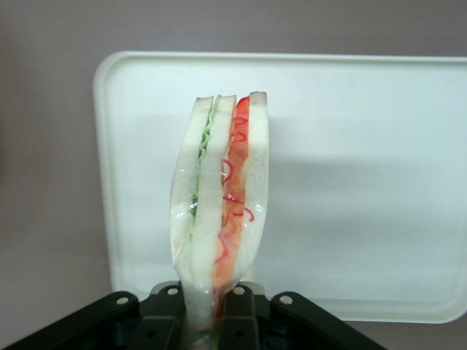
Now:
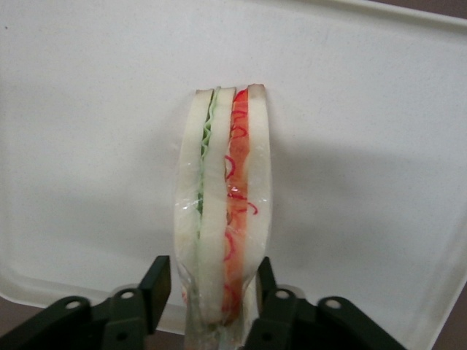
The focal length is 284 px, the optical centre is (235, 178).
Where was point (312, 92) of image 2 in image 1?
[351, 120]
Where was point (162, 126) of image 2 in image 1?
hidden
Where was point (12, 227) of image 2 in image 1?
[137, 254]
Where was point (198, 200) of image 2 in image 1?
moved
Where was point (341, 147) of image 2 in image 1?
[378, 154]
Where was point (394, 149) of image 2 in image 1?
[416, 149]
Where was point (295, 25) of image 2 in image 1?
[332, 78]
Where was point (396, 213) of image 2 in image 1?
[426, 195]
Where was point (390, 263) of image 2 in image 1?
[429, 235]
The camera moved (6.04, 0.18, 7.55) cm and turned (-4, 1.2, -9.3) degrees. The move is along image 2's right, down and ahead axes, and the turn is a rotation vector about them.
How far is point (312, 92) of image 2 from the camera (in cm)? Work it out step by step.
In image 1: (351, 120)
Lens distortion: small
Corrected for the turn = (351, 120) rotated by (4, -1.2, 9.3) degrees = (355, 119)
Shift in x = 355 - 312 = 43 px
Pixels from centre = 355 - 235 = 120 px
Depth = (focal length * move right - pixels from centre * move ahead) / shift = (284 * 6.04 - 120 * 7.55) / 43 = (1715.36 - 906) / 43 = 809.36 / 43 = 18.8 cm
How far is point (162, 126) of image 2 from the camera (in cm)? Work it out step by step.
In image 1: hidden, so can't triangulate
Estimated depth ~ 19.9 cm
